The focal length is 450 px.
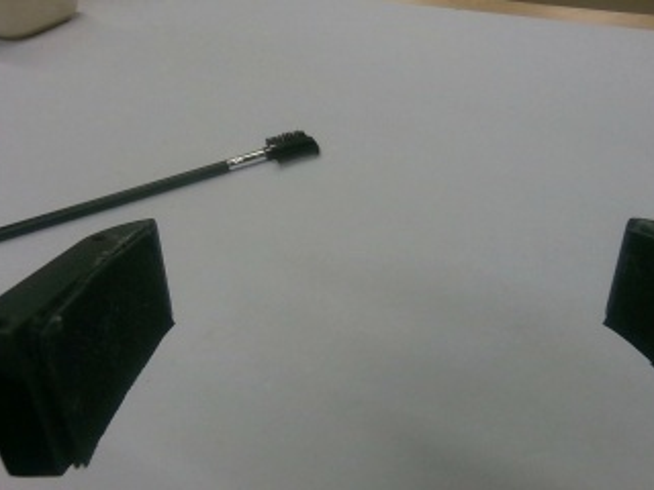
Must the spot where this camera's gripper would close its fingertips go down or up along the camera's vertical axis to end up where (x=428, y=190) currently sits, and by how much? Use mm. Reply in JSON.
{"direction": "up", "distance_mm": 33}

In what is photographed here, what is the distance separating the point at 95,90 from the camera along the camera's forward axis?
1.034 feet

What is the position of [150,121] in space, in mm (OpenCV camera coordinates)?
(-109, -77, 282)

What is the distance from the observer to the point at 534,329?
0.158 metres

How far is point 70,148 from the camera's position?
0.876ft

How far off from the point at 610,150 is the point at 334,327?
181 millimetres

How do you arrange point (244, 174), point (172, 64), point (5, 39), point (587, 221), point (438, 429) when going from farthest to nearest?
point (5, 39) > point (172, 64) > point (244, 174) > point (587, 221) > point (438, 429)

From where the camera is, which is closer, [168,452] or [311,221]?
[168,452]

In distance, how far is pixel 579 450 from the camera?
12.8cm

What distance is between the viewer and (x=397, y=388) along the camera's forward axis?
148 mm

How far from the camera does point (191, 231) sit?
211 mm

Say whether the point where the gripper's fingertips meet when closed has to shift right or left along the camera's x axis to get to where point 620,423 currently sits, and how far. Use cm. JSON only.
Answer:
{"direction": "right", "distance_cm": 7.5}

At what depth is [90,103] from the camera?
0.303m

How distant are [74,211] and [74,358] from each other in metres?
0.183

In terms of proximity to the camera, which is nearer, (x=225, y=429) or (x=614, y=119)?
(x=225, y=429)

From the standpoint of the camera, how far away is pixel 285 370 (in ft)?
0.516

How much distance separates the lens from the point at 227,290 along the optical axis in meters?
0.185

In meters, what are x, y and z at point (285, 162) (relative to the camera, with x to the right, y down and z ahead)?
(-0.022, -0.045, 0.243)

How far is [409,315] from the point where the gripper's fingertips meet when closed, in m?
0.062

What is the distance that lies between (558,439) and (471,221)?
9.9 cm

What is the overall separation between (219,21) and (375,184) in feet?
0.871

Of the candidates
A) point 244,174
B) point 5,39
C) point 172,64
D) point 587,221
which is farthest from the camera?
point 5,39

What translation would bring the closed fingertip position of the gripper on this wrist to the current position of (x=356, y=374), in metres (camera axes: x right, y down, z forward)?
(-0.006, 0.038, 0.042)

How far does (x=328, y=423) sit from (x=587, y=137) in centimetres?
20.9

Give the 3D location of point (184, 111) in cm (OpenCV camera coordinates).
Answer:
(-9.0, -8.5, 28.9)

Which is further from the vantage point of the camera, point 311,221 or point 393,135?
point 393,135
